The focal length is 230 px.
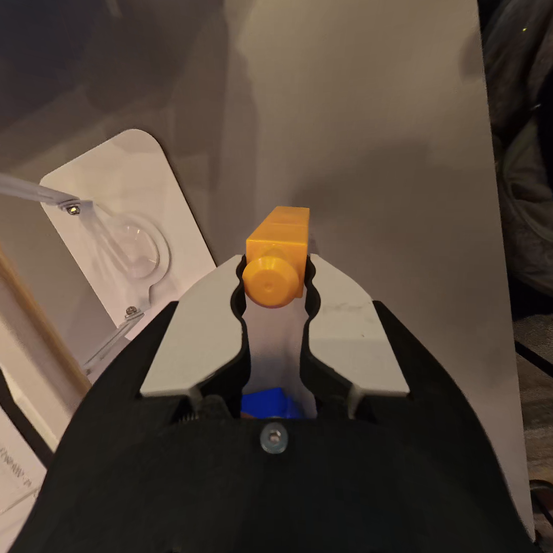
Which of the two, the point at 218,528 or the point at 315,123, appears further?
the point at 315,123

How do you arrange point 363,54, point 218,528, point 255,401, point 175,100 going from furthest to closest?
point 255,401 > point 175,100 > point 363,54 > point 218,528

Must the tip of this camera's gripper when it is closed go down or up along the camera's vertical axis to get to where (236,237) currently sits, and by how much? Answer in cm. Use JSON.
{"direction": "up", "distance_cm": 3.4}

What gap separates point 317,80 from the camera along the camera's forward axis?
8.25 inches

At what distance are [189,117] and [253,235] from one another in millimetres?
189

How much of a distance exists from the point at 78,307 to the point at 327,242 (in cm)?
34.0

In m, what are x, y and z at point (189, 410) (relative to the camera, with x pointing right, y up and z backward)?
(-0.024, -0.037, -0.063)

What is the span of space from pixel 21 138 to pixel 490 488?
43.0 centimetres

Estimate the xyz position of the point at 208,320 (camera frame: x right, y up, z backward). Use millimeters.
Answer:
(-24, -16, -83)

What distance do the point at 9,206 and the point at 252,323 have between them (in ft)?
1.076

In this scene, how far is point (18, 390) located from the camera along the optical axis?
0.363 feet

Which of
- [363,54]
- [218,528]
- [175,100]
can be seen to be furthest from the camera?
[175,100]

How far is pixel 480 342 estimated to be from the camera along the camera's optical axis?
0.870ft

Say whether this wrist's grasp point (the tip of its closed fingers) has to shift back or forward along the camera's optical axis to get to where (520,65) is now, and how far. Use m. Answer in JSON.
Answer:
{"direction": "forward", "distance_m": 0.098}

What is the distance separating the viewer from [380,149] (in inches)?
8.66

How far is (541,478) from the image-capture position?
124.3 cm

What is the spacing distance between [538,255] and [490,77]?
0.689ft

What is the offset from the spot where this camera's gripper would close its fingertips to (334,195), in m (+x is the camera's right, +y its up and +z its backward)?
(0.059, 0.073, -0.094)

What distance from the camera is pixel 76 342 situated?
0.335 metres

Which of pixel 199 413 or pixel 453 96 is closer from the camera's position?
pixel 199 413

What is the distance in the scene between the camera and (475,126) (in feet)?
0.675

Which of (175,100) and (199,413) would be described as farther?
(175,100)

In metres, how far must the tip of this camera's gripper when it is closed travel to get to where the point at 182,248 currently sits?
0.169

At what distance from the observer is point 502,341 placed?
26.1cm

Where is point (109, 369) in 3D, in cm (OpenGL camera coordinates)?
(-4.8, -2.7, -6.7)

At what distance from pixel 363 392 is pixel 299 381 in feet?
0.895

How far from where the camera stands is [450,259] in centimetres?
24.2
